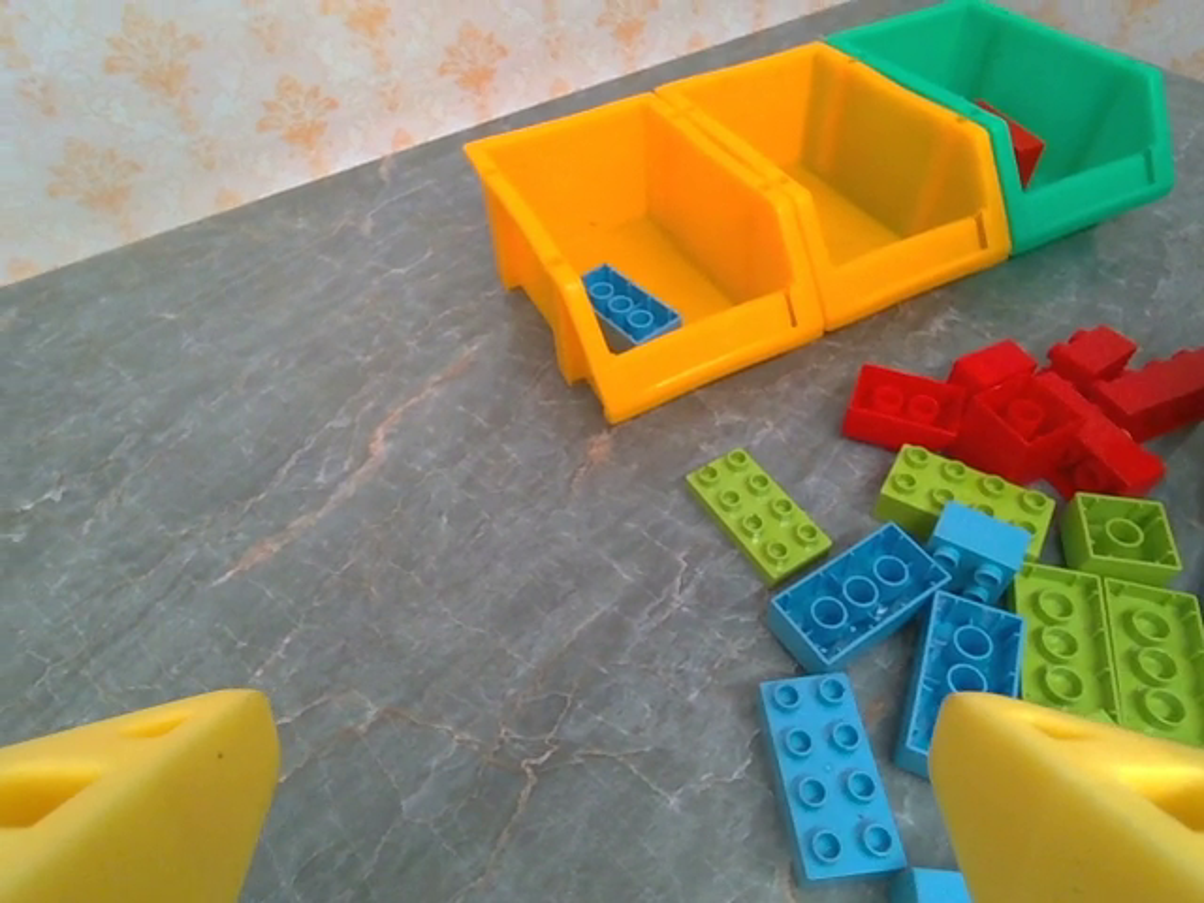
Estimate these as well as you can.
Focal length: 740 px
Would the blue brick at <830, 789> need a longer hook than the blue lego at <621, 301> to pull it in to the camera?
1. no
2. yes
1
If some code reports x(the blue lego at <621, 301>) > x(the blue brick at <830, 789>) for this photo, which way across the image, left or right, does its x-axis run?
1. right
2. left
2
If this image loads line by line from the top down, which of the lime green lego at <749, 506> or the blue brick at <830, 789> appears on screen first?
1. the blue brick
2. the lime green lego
2
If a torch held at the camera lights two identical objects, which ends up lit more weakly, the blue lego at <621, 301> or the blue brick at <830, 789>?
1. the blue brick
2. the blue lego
2
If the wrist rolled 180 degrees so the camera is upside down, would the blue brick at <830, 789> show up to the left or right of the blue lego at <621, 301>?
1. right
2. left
2
